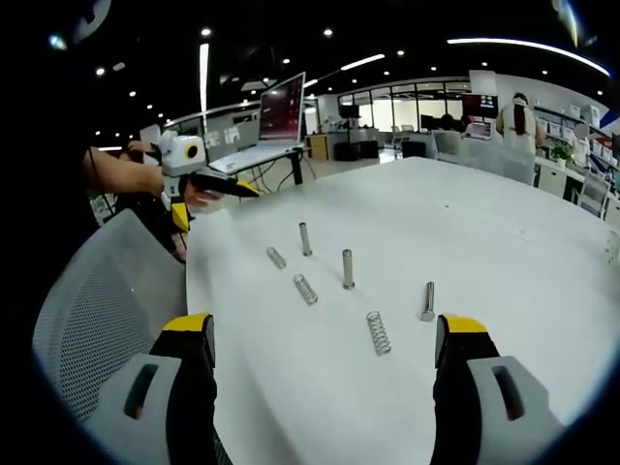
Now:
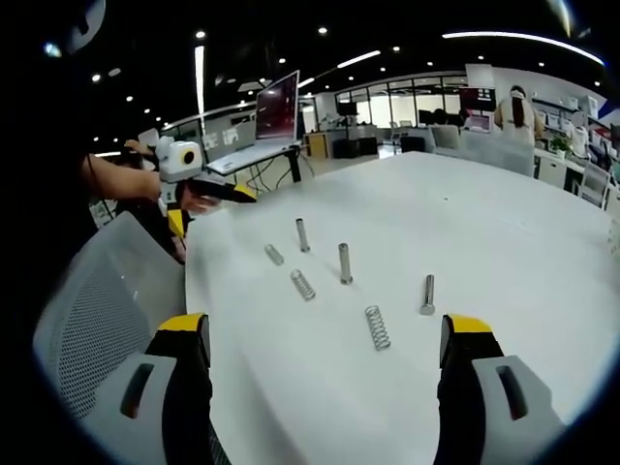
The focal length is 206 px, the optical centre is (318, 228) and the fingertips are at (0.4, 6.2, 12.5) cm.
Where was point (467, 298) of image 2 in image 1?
[465, 305]
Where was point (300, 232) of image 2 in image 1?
[303, 237]
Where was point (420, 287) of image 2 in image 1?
[421, 294]
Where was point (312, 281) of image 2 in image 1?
[314, 285]
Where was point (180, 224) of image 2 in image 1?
[184, 217]
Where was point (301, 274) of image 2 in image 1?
[304, 278]
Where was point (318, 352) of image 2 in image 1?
[320, 355]
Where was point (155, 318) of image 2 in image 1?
[156, 317]
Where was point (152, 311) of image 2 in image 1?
[153, 310]
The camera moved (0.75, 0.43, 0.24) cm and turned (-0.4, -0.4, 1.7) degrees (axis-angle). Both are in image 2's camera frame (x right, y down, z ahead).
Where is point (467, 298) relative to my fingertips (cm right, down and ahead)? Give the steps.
Match in image 1: (465, 305)
Lens distortion: too large to triangulate
Depth by eye ~ 19.3 cm
Right of the camera ~ 18.3 cm
Down from the camera ~ 8.7 cm
From the fingertips = (right, down, depth) - fingertips = (18.3, 8.7, 19.3) - (0.4, 6.2, 12.5) = (17.9, 2.5, 6.8) cm
Between the fingers? no
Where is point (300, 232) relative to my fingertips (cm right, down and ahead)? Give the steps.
Match in image 1: (303, 237)
Lens distortion: small
With the camera's turn undone = (303, 237) rotated by (0.4, 0.4, -1.7) degrees = (305, 236)
Disparity in x = 305 - 300 = 5 px, too small to triangulate
Depth by eye ~ 33.2 cm
Right of the camera = (x - centre x) * depth / focal length = (300 - 318) * 33.2 / 206 = -2.9 cm
Down from the camera = (y - centre y) * depth / focal length = (232 - 228) * 33.2 / 206 = 0.6 cm
From the fingertips = (right, down, depth) - fingertips = (-2.9, 0.6, 33.2) - (0.4, 6.2, 12.5) = (-3.3, -5.6, 20.7) cm
Between the fingers? no
